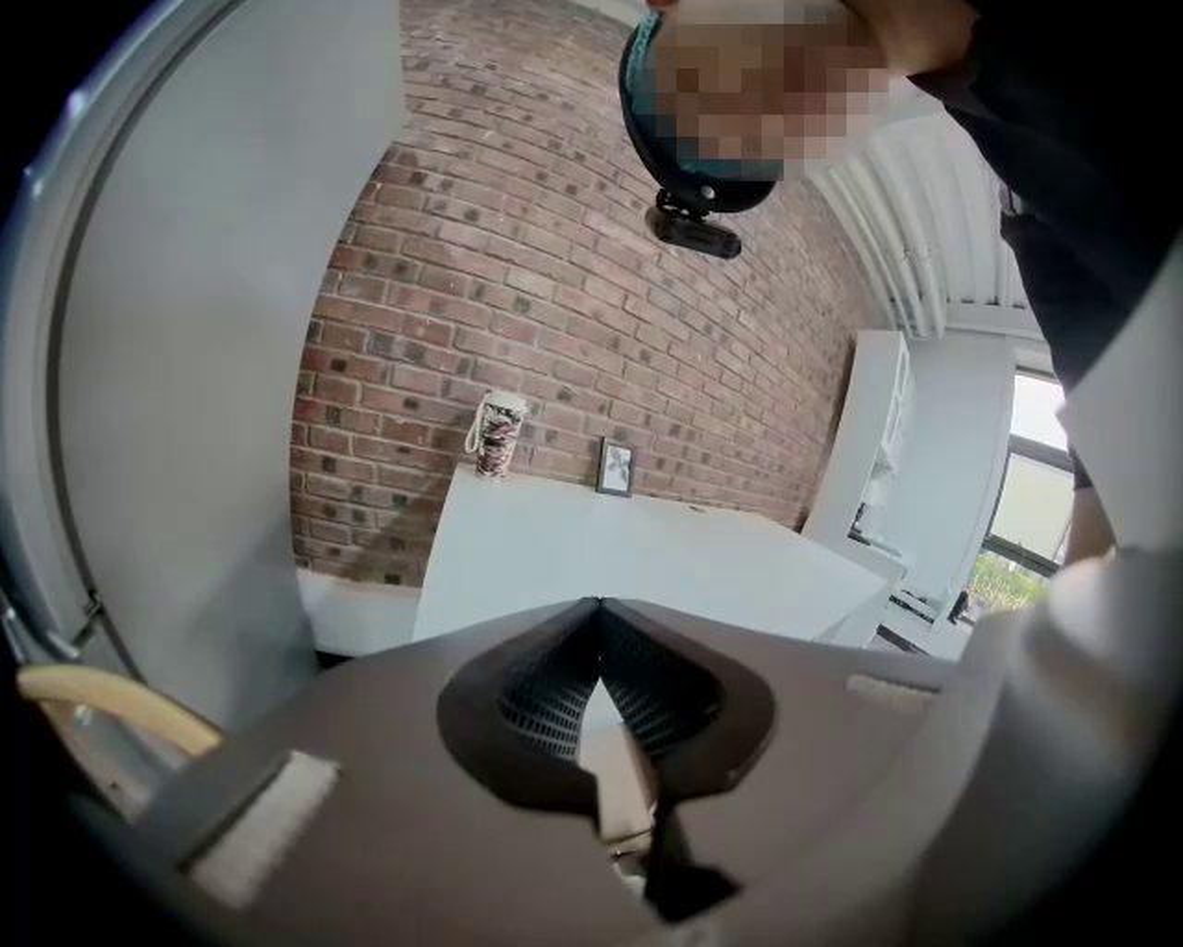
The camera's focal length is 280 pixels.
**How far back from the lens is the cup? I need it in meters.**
The cup lies at roughly 0.525 m from the camera.

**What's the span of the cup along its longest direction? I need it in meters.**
From one end to the other, the cup is roughly 0.173 m.

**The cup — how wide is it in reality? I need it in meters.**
The cup measures 0.094 m across.

